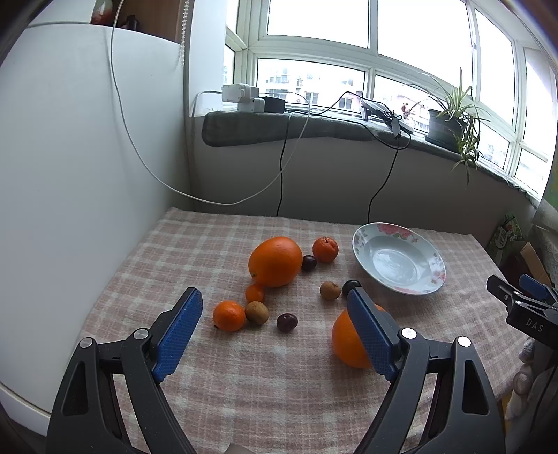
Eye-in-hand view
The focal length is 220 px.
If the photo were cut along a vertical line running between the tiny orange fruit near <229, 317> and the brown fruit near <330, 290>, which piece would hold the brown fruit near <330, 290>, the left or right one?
Right
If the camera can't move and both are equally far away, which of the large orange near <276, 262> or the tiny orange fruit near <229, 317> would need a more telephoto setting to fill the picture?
The tiny orange fruit
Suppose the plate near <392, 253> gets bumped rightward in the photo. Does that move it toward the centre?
No
